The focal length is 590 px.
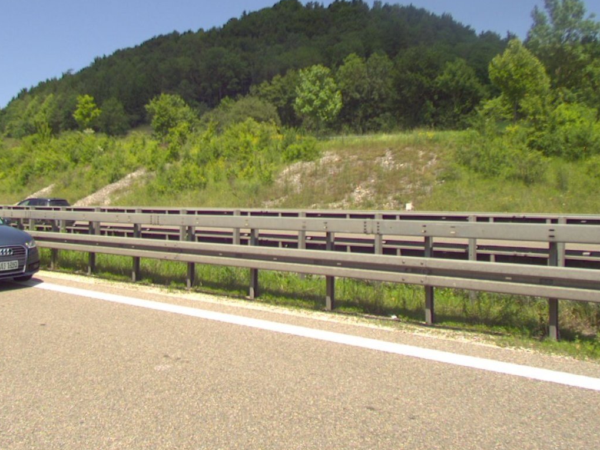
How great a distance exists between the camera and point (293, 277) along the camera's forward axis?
30.5ft

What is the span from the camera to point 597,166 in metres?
29.3

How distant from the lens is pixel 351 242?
9388mm

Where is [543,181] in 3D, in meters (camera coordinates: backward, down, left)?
(-30.02, -2.07, -11.55)

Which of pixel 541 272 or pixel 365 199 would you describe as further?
pixel 365 199

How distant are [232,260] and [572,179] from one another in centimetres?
2536

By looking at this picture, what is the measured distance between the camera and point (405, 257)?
337 inches

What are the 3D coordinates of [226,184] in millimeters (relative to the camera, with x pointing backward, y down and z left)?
(-40973, -2771, 5179)

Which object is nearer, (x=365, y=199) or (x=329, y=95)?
(x=365, y=199)

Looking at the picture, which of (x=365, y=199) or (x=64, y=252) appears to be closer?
(x=64, y=252)

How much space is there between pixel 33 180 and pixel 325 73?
30938 millimetres

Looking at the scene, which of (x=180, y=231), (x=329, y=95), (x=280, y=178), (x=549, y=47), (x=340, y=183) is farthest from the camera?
(x=549, y=47)

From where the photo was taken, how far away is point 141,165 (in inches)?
2077

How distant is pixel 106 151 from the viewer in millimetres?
60668

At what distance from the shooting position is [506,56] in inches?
1407

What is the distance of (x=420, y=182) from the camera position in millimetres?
33444

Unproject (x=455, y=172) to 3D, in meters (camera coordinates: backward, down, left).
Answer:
(-32.22, -2.72, -8.06)

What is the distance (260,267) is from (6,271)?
430cm

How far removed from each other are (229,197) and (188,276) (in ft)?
97.8

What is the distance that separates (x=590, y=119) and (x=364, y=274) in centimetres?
3034

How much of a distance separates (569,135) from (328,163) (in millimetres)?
14862

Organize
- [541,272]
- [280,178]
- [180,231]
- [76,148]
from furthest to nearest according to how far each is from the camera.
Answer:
[76,148] > [280,178] > [180,231] > [541,272]

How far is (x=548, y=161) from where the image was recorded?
29.6m
